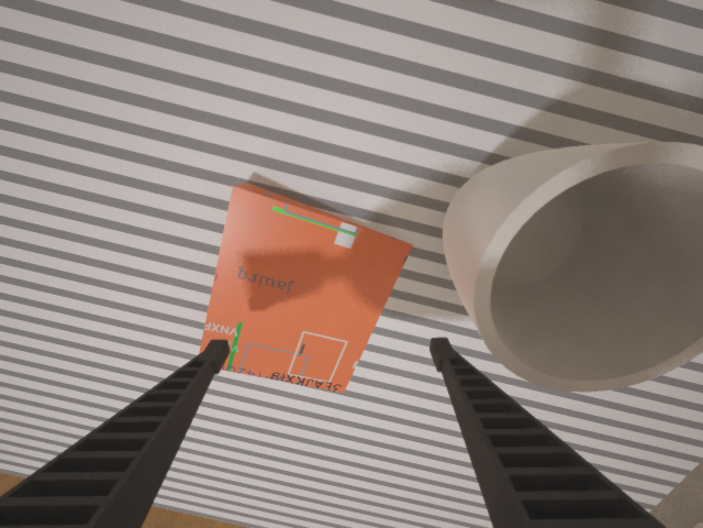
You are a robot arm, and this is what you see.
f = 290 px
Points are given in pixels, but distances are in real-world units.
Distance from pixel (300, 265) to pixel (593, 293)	13.6 centimeters
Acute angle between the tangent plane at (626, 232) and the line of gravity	5 deg
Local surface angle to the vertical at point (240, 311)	80 deg
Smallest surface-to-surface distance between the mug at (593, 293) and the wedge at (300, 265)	1.5 centimeters
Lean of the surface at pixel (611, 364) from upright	0 deg
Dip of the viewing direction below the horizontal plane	68 deg
